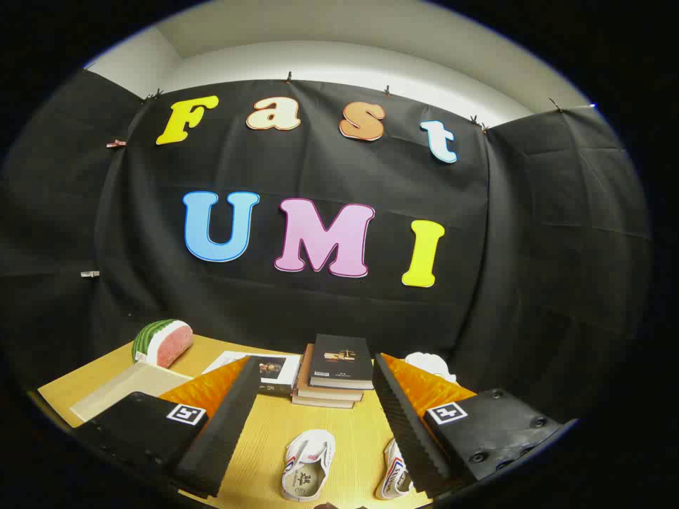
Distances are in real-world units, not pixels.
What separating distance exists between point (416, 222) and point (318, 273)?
46.9 centimetres

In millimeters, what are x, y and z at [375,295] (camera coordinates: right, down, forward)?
(150, 192, 924)

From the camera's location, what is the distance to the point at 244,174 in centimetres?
83.4

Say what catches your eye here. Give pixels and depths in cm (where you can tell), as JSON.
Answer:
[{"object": "watermelon-slice toy", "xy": [165, 343], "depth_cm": 49.4}, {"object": "pale flat board", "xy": [130, 380]}, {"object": "wooden table", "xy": [287, 423], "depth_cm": 39.6}]

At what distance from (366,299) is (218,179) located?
2.738 feet

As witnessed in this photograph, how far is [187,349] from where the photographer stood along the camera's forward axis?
638 millimetres

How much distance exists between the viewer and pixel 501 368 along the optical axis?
0.765 metres

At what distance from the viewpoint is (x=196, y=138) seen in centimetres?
78.5

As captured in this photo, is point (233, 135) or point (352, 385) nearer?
point (352, 385)

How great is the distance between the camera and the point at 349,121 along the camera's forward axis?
86.4cm

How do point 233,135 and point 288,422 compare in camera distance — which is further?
point 233,135

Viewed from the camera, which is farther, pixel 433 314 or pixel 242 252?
pixel 433 314

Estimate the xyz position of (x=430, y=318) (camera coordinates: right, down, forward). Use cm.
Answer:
(41.7, 32.6, 96.1)

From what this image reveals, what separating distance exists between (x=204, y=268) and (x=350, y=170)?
75.9 centimetres

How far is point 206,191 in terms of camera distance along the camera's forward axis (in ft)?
2.678

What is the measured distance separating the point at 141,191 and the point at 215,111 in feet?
1.852

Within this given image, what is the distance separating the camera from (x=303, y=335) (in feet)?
2.953

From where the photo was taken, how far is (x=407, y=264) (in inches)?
36.63
